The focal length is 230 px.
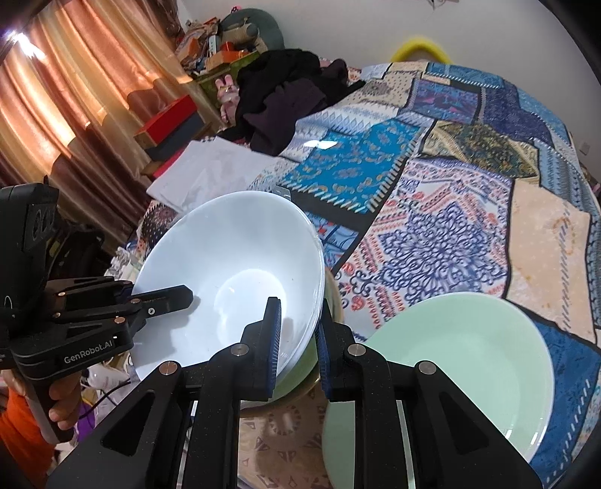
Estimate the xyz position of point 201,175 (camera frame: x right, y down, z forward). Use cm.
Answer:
(-27.7, -22.4, 63.5)

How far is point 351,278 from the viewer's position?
0.22 metres

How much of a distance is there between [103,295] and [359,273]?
23.2 cm

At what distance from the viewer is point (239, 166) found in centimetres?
58.4

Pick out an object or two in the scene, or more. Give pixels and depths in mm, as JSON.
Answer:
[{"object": "pale green plate", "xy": [462, 361], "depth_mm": 127}, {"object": "patchwork cloth", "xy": [432, 211], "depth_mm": 231}]

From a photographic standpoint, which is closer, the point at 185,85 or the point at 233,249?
the point at 233,249

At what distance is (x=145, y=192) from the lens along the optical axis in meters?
1.35

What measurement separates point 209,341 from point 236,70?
1464mm

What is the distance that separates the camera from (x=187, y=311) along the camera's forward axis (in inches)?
6.41

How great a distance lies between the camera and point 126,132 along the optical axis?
104.7 cm

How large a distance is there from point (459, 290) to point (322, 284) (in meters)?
0.14

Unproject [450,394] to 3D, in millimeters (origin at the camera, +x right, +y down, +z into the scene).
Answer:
(48, 44, 49)

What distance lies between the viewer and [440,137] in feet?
0.98

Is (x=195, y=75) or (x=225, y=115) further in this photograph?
(x=195, y=75)

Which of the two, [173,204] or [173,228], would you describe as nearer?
[173,228]

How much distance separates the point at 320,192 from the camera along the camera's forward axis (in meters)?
0.30

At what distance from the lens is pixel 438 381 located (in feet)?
0.18

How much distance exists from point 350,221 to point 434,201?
10.9 cm
